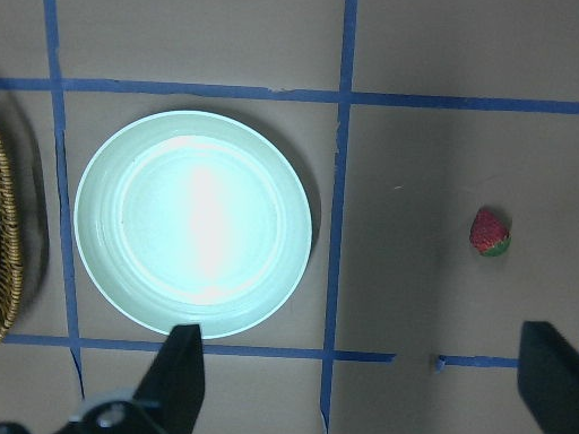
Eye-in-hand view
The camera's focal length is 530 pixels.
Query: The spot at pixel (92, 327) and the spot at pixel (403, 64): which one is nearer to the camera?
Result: the spot at pixel (403, 64)
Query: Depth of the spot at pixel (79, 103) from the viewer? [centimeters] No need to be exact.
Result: about 45 centimetres
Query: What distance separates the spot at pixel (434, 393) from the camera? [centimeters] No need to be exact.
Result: about 50 centimetres
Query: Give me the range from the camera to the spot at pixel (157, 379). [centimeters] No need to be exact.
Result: about 12 centimetres
